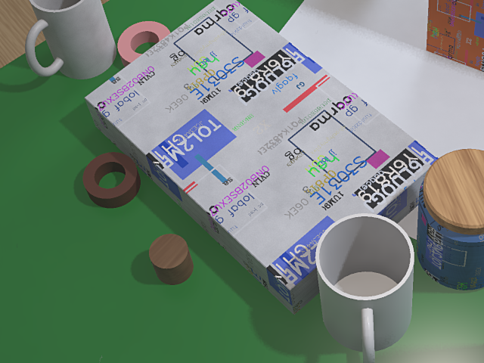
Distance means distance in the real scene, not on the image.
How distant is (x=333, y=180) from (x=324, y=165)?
0.75 inches

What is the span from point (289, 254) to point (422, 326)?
5.44 inches

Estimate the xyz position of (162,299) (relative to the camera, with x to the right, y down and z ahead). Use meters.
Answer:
(-0.075, 0.112, 1.016)

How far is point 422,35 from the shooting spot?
1.15 m

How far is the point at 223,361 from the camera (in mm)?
975

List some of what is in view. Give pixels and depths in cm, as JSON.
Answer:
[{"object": "cylinder", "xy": [171, 259], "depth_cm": 99.9}]

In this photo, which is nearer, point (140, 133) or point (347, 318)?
point (347, 318)

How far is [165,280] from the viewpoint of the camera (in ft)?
3.33

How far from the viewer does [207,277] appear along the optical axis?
1.02m

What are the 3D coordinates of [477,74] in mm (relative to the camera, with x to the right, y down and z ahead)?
(245, -112, 1112)

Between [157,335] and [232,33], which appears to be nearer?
[157,335]

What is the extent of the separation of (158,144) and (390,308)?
0.961 feet

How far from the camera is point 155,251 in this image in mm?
1005

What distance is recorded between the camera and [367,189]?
992 millimetres

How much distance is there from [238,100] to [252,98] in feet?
0.04

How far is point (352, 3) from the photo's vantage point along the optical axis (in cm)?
118.3

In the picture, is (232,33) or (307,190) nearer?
(307,190)

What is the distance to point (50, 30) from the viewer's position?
3.632 feet
